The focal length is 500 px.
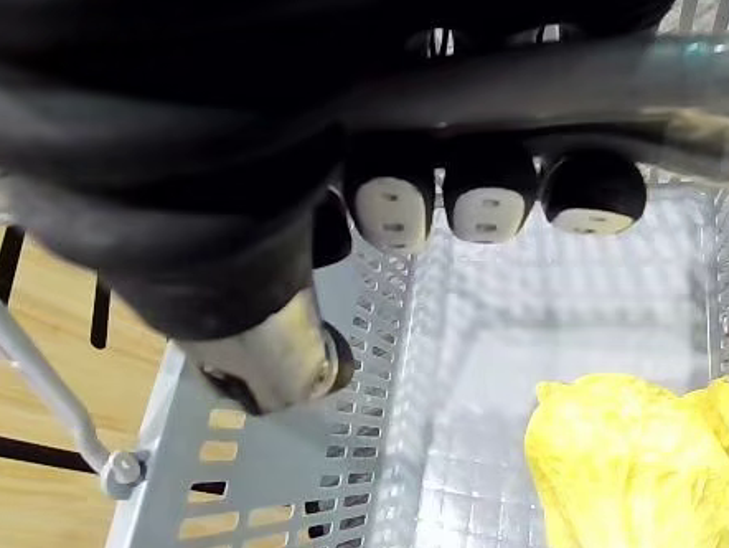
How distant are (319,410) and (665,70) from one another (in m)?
0.272

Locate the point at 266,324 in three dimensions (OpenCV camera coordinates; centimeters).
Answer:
(-1.6, 0.8, 8.2)

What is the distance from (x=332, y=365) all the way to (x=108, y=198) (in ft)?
0.212

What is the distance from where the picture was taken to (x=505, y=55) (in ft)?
0.242

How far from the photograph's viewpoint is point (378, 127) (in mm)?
86

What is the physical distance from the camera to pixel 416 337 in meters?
0.378

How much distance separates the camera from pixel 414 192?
9.2cm

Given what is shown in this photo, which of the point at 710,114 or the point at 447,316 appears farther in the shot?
the point at 447,316

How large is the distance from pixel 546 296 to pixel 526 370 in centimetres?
5.4

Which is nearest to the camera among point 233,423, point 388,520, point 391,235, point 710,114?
point 710,114

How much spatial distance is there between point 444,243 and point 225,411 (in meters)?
0.214

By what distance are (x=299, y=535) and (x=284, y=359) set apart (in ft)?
0.778

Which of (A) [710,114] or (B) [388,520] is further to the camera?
(B) [388,520]

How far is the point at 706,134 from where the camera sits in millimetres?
70

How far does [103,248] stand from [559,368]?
0.321 m

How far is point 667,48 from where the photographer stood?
0.067 metres

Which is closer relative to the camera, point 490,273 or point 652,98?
point 652,98

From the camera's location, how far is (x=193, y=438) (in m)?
0.231

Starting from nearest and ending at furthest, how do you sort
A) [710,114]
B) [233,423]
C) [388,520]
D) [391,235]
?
[710,114] → [391,235] → [233,423] → [388,520]

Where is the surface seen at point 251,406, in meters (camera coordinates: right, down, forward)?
(-0.023, 0.027, 0.104)

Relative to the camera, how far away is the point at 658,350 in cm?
30.6

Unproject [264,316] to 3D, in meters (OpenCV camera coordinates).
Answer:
(-0.016, 0.007, 0.080)

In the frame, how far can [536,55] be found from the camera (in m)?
0.072
